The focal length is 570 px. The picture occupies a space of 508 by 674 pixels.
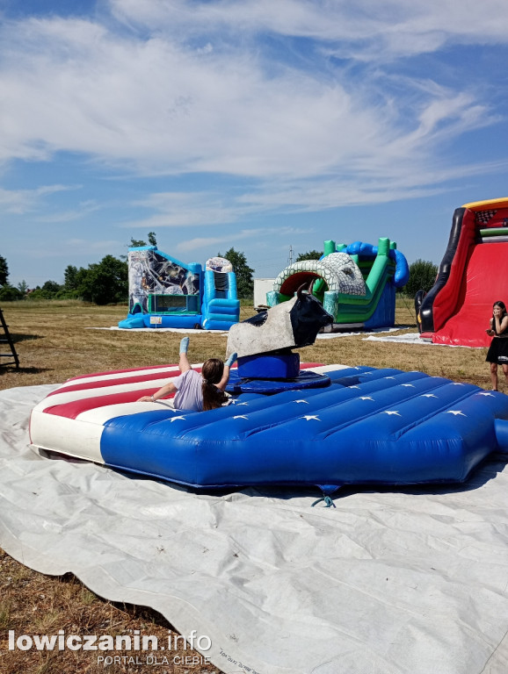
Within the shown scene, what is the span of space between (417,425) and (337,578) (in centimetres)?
141

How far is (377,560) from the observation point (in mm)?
2359

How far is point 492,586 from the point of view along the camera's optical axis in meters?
2.18

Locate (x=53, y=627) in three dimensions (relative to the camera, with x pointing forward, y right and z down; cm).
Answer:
(200, -70, 102)

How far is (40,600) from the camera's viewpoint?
7.11ft

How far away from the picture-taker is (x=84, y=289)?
43.4 meters

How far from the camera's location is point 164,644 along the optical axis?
6.30 ft

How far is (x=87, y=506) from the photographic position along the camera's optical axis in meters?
2.91

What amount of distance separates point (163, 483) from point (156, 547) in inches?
30.0

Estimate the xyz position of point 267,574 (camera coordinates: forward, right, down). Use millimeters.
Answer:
(2289, 55, 952)

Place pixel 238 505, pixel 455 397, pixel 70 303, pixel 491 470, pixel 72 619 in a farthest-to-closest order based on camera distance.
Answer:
1. pixel 70 303
2. pixel 455 397
3. pixel 491 470
4. pixel 238 505
5. pixel 72 619

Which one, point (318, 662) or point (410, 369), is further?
point (410, 369)

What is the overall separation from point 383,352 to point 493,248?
11.7 feet

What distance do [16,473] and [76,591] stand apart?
1.43 meters

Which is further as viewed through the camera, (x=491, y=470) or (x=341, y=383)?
(x=341, y=383)

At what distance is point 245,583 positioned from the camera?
221cm

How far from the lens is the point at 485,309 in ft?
35.9

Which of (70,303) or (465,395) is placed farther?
(70,303)

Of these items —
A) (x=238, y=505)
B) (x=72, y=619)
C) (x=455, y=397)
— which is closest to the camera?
(x=72, y=619)

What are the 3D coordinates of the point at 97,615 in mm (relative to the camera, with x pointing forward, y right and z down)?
(2068, -565, 1010)

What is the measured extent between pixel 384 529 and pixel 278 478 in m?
0.65

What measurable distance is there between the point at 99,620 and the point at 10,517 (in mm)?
974

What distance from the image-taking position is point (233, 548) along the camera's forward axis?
2.48m
